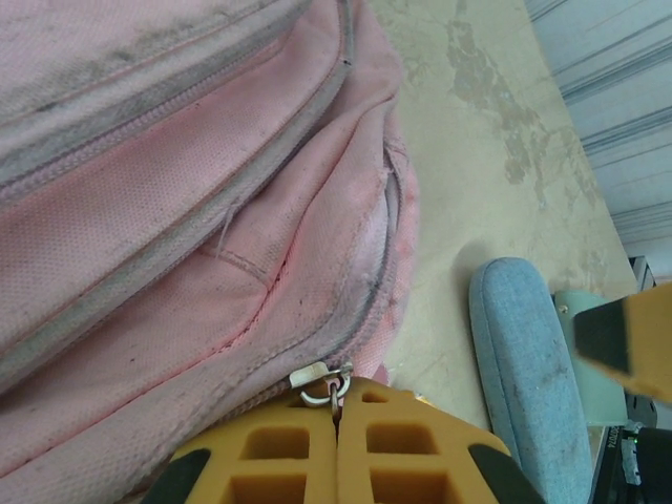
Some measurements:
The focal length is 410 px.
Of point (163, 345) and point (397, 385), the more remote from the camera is point (397, 385).
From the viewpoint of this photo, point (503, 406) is 9.4 inches away.
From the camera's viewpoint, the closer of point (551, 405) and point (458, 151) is point (551, 405).
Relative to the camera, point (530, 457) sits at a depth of 9.2 inches.
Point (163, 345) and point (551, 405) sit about 9.2 inches from each other.
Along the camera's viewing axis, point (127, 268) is 3.4 inches out.
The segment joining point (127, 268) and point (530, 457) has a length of 9.6 inches.
